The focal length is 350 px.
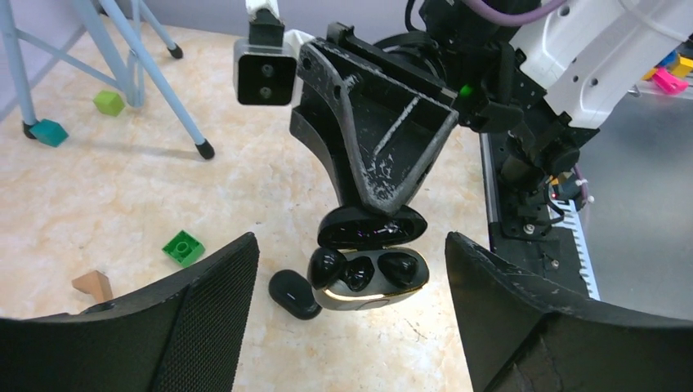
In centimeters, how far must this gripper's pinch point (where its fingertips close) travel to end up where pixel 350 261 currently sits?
1.0

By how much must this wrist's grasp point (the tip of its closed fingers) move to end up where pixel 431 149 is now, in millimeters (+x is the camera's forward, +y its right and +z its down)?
(27, 39, -43)

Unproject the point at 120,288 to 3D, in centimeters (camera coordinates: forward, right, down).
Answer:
(39.4, -26.1, 10.4)

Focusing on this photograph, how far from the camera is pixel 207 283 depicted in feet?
0.31

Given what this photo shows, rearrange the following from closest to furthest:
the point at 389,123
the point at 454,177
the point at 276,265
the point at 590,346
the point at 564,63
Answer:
the point at 590,346 → the point at 389,123 → the point at 564,63 → the point at 276,265 → the point at 454,177

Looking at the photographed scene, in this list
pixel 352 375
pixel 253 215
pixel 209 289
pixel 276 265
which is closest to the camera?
pixel 209 289

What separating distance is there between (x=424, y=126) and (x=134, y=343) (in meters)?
0.17

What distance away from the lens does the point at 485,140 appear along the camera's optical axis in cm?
56.3

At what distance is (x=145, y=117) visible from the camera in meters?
0.53

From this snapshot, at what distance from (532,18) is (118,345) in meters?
0.29

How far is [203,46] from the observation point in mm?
633

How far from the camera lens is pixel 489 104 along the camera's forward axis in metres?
0.28

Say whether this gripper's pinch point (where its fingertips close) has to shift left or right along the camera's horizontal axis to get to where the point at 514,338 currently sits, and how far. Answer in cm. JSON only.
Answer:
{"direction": "right", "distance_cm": 4.0}

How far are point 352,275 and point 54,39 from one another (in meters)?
0.74

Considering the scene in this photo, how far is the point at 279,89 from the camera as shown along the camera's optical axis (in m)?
0.26

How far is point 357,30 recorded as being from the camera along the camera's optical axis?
66.8cm

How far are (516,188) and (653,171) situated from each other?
26.0 cm

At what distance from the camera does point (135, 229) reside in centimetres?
43.3

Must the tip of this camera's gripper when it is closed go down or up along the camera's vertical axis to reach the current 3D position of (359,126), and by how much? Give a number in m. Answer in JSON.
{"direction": "up", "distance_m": 0.056}

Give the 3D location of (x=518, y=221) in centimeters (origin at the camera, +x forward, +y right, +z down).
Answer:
(47.4, 22.4, 3.5)

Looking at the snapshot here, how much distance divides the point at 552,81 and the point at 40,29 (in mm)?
757

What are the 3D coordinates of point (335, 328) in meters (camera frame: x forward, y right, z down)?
(0.392, -0.019, 0.147)

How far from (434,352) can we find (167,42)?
1.995 feet

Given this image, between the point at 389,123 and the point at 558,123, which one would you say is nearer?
the point at 389,123

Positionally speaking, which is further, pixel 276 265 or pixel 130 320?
pixel 276 265

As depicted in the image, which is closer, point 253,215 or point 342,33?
point 342,33

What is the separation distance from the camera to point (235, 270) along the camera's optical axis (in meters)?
0.12
